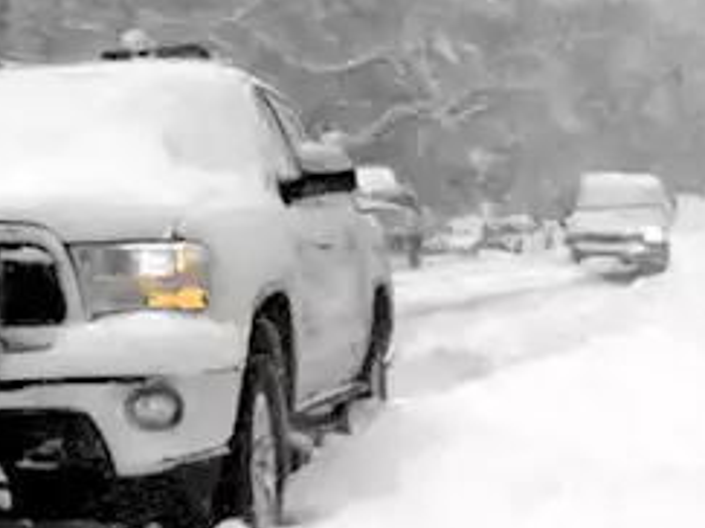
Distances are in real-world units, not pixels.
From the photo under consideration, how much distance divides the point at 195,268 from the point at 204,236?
5.0 inches

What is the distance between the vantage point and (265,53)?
53.1 m

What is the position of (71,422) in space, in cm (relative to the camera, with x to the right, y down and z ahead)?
(-90, 51, 577)

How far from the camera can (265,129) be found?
7871mm

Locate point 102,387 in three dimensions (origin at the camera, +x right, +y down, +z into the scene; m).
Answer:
(-0.80, 0.40, 5.78)

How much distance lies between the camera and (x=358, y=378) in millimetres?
8799

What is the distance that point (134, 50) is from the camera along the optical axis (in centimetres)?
854

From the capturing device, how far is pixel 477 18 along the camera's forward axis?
72.7 m

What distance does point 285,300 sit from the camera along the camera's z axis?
706cm

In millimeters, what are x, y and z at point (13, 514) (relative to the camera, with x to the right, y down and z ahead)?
(-1123, 836, 5978)

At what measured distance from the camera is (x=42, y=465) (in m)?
5.77

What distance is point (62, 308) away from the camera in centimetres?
595

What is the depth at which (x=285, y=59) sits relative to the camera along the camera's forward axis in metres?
51.6
